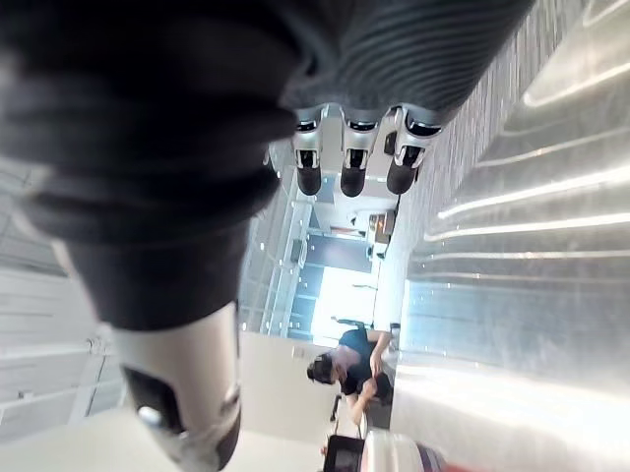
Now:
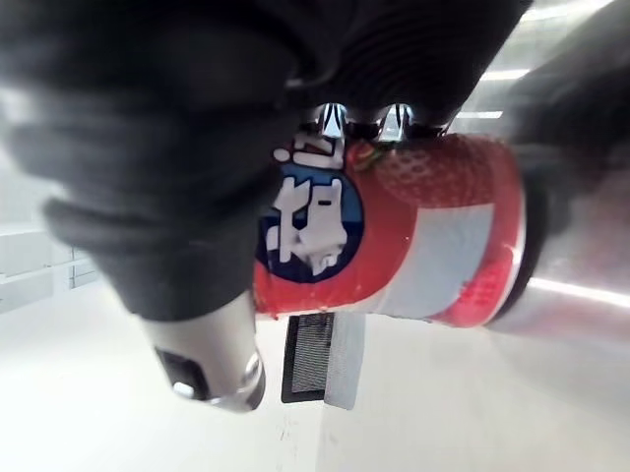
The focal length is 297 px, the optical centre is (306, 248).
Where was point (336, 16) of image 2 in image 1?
on the gripper
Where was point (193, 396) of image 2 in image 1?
on the gripper
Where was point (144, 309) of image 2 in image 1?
on the gripper
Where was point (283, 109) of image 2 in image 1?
on the gripper
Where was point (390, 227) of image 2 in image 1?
out of view
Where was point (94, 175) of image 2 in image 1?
on the gripper
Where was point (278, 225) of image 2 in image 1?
out of view
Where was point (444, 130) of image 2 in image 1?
on the gripper
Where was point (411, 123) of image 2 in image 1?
on the gripper
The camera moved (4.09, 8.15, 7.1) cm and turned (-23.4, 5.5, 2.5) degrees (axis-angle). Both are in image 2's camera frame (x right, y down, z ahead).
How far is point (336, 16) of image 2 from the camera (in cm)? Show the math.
In image 1: it moves with the camera, so can't triangulate
Depth ≈ 5.2 cm
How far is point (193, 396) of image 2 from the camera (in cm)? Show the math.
In image 1: it moves with the camera, so can't triangulate
Depth ≈ 8.3 cm
